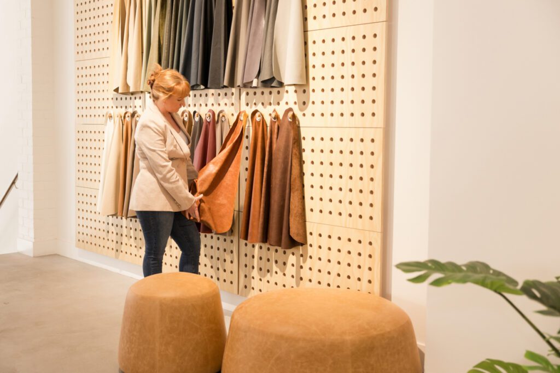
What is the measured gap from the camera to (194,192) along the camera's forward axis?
12.1ft

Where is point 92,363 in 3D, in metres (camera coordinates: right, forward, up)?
(-1.06, 3.06, -1.00)

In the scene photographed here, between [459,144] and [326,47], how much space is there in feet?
4.24

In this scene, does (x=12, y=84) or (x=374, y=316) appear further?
(x=12, y=84)

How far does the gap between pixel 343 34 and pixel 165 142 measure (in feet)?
4.18

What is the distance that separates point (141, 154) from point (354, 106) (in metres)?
1.38

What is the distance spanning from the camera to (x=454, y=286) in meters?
2.30

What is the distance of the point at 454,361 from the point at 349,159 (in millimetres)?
1306

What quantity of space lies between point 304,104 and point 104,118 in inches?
94.2

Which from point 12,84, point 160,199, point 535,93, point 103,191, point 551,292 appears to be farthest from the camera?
point 12,84

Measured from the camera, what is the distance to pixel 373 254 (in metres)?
3.12

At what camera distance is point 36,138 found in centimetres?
566

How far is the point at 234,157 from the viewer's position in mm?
3701

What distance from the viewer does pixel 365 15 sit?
3.07 m

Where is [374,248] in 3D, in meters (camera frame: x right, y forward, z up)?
(0.54, 3.11, -0.36)

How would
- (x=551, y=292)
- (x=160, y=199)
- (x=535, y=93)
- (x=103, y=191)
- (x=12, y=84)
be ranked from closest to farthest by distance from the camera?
(x=551, y=292) < (x=535, y=93) < (x=160, y=199) < (x=103, y=191) < (x=12, y=84)

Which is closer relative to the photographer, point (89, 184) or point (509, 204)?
point (509, 204)

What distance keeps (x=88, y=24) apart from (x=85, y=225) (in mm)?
1948

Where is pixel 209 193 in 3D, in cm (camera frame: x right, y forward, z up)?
(-48, 366, -5)

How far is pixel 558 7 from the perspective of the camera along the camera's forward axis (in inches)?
78.8

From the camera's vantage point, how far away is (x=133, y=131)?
462 centimetres

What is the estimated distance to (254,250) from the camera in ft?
12.4

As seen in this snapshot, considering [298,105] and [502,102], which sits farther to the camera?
[298,105]
